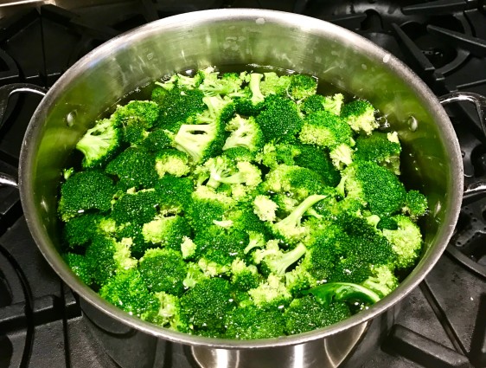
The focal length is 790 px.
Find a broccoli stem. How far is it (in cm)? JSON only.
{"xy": [342, 293], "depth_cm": 59.5}
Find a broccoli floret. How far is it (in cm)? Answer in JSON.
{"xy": [312, 314], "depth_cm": 57.9}
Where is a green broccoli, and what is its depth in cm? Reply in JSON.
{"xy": [205, 130], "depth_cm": 70.5}
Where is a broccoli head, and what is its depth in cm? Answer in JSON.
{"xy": [86, 194], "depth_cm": 65.1}
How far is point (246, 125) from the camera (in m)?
0.713
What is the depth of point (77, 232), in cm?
63.5
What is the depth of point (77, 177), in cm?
66.6
